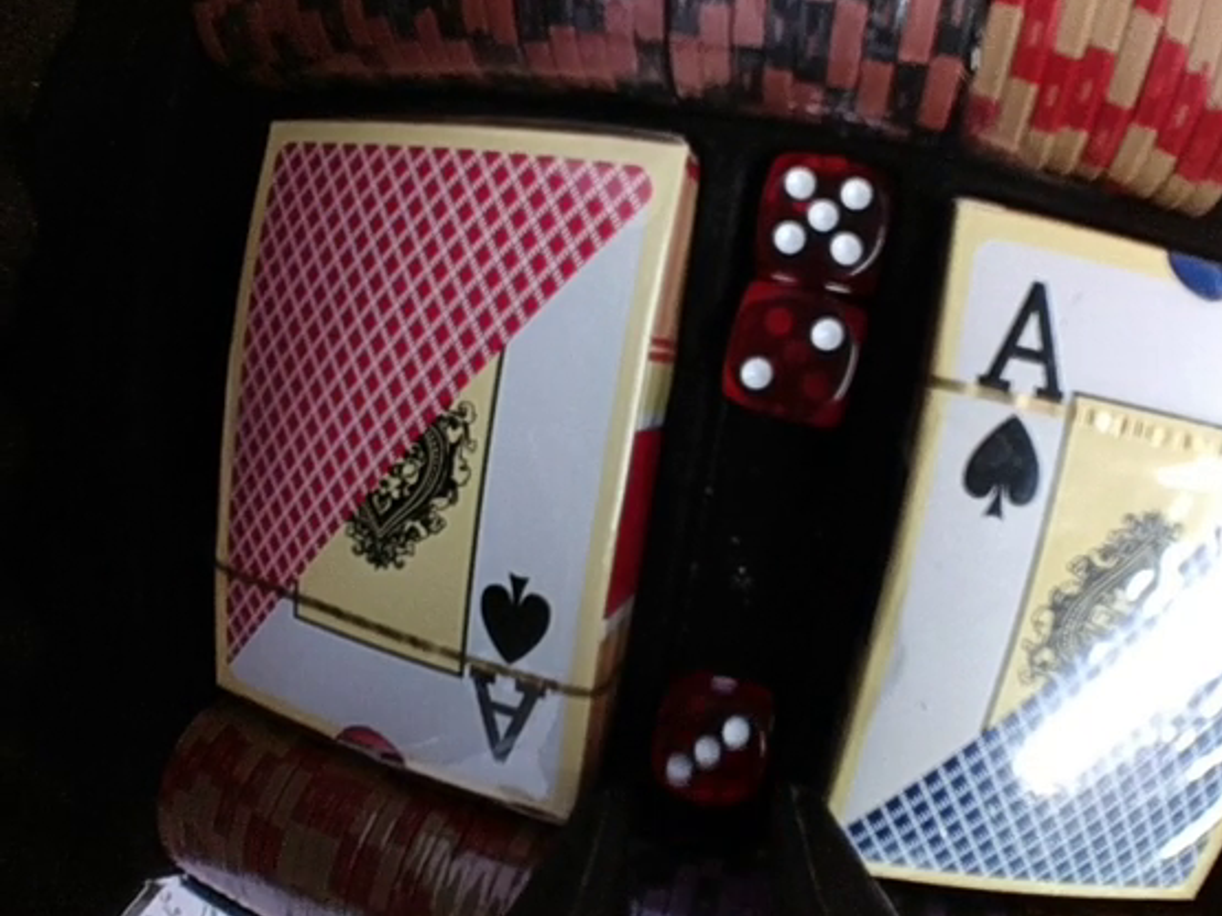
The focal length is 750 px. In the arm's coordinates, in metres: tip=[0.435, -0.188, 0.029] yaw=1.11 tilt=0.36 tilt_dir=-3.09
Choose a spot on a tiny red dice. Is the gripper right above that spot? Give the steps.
Tiny red dice: pixel (824, 212)
Going straight down, the gripper lands at: (705, 807)
Gap right in the image ≈ 0.014 m
Gap up in the image ≈ 0.080 m
Image right, in the arm's axes = (cos(yaw), sin(yaw)) = (cos(1.11), sin(1.11)) = (0.445, 0.896)
Image up, in the arm's axes = (-sin(yaw), cos(yaw)) = (-0.896, 0.445)
Move = gap right × image right + gap up × image up = 0.014 × (0.445, 0.896) + 0.080 × (-0.896, 0.445) = (-0.065, 0.048) m
New position = tip + move = (0.435, -0.188) + (-0.065, 0.048) = (0.370, -0.140) m
Length of the move = √((-0.065)² + 0.048²) = 0.081 m
Lined up (within 0.02 m)? 0.081 ≥ 0.02, so no
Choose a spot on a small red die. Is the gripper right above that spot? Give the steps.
Small red die: pixel (795, 340)
Going straight down, the gripper lands at: (705, 807)
Gap right in the image ≈ 0.011 m
Gap up in the image ≈ 0.063 m
Image right, in the arm's axes = (cos(yaw), sin(yaw)) = (cos(1.11), sin(1.11)) = (0.445, 0.896)
Image up, in the arm's axes = (-sin(yaw), cos(yaw)) = (-0.896, 0.445)
Move = gap right × image right + gap up × image up = 0.011 × (0.445, 0.896) + 0.063 × (-0.896, 0.445) = (-0.052, 0.038) m
New position = tip + move = (0.435, -0.188) + (-0.052, 0.038) = (0.383, -0.150) m
Length of the move = √((-0.052)² + 0.038²) = 0.064 m
Lined up (within 0.02 m)? 0.064 ≥ 0.02, so no
